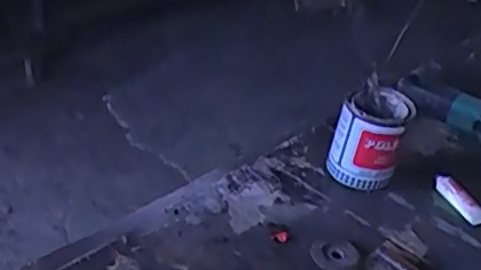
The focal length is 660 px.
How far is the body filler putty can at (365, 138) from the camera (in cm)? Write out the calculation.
Edges: (387, 86), (349, 187)
True span ≈ 16.9 cm
Span in the image = √((387 - 349)² + (187 - 86)²) = 108 px
Depth = focal length × true span / span in the image = 660 × 16.9 / 108 = 103.3 cm
